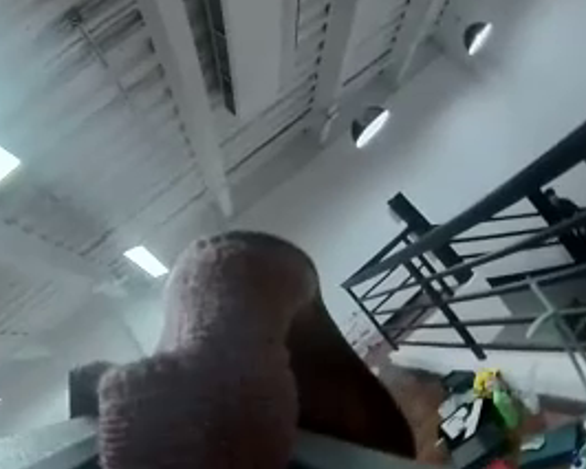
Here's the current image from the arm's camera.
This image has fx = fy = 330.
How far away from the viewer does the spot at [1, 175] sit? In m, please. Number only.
1.1
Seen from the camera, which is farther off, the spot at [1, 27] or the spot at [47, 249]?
spot at [47, 249]
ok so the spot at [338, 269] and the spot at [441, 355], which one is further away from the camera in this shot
spot at [338, 269]
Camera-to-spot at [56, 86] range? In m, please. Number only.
1.6
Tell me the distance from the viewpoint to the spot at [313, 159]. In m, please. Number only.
5.1
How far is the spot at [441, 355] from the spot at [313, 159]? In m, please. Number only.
3.3
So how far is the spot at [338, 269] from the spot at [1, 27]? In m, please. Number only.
4.5
